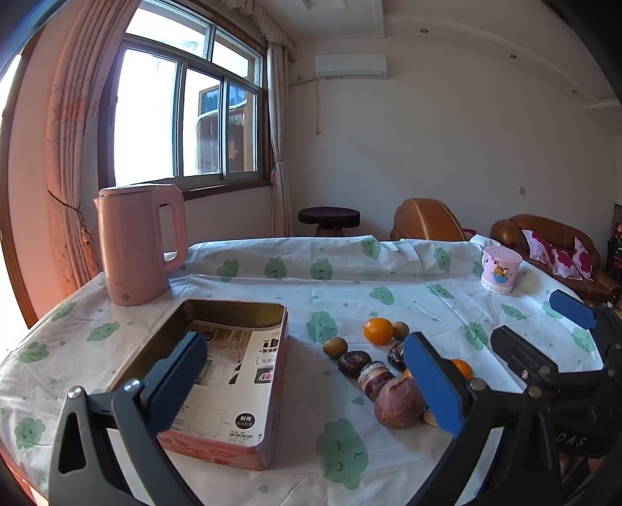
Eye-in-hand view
distance the spot at pixel 200,387 and the pink kettle at pixel 135,243
Give it in feet. Tell me briefly. -> Around 0.9 ft, point to point.
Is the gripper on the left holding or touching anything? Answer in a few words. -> It seems to be touching the tin.
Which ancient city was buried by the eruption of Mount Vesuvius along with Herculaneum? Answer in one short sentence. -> Pompeii was buried along with Herculaneum.
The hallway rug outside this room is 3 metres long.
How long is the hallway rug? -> The hallway rug is 3 metres long.
What is the distance between the camera and the spot at pixel 313,153 in feet? Tell me briefly. -> Around 7.9 ft.
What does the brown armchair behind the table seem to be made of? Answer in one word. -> Leather
What's the distance to the spot at pixel 237,256 from the camera position in feet? Tell me briefly. -> Around 1.6 ft.
Depth estimate for the pink kettle at pixel 135,243, please. Give it in feet. Tell me briefly. -> That's 1.1 ft.
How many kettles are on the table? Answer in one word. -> One
